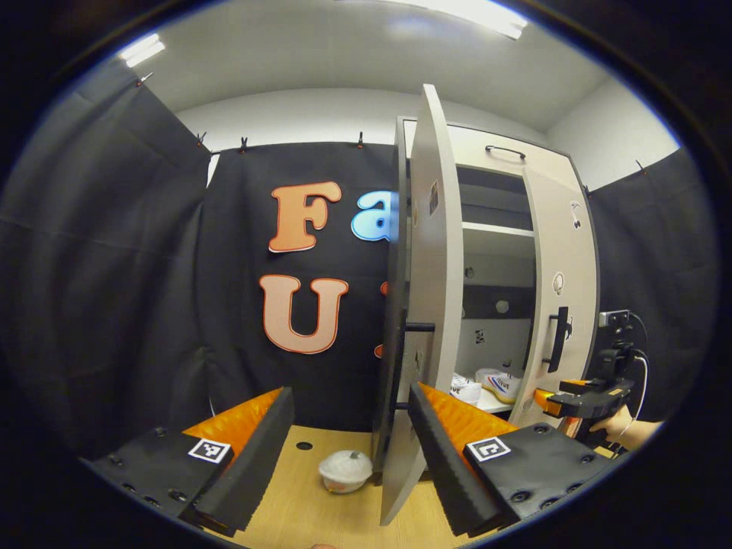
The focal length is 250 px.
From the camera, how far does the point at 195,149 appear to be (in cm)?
73.7

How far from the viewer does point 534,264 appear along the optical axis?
740 millimetres

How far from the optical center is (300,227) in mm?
835

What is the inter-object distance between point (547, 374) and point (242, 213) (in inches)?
45.02

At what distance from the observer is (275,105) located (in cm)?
104.0

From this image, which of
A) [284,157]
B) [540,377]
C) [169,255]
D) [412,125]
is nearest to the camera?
[540,377]

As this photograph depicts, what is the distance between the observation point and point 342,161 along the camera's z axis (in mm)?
887

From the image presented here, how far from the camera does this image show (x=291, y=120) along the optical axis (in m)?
1.01

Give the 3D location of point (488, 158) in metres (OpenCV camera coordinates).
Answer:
(0.313, -0.331, 0.493)

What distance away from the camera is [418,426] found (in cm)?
10.7

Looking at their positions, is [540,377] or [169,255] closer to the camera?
[540,377]

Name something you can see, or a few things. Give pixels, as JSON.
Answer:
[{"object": "wooden floor", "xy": [313, 518]}]

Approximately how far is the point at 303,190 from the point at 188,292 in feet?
2.01

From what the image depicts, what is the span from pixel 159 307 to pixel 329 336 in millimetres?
603

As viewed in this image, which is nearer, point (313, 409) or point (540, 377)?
point (540, 377)

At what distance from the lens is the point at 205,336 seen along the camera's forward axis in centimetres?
72.9

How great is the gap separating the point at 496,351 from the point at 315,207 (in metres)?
0.87

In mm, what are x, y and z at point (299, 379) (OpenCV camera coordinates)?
(-235, 429, 778)
